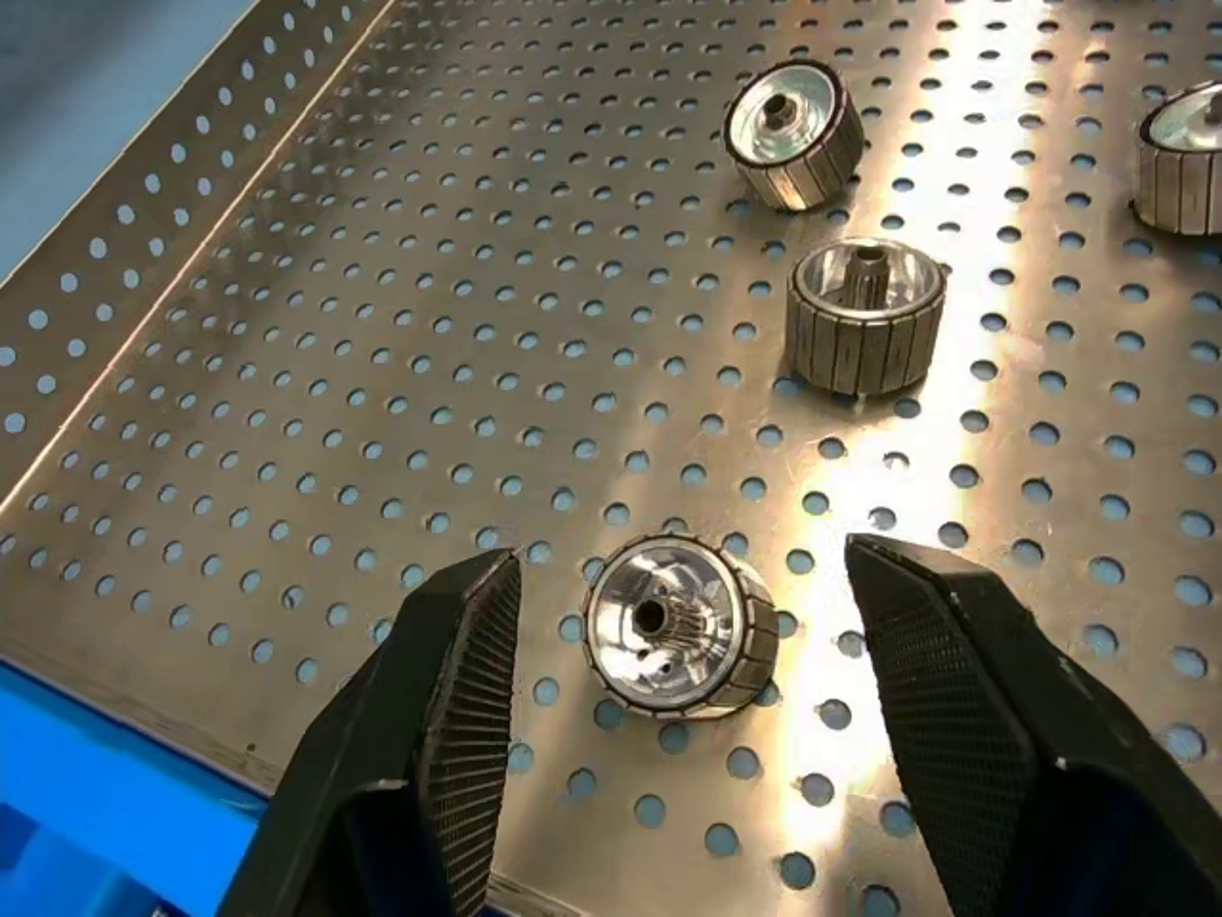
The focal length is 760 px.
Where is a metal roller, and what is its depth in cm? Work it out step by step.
Location: (867, 297)
Edges: (862, 394), (868, 240)
Apparent size = √((868 - 862)² + (394 - 240)²) = 154 px
Real size ≈ 3.7 cm
Depth = focal length · real size / apparent size = 760 · 3.7 / 154 = 18.3 cm
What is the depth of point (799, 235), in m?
0.220
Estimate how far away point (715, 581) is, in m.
0.151
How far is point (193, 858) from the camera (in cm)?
10.9
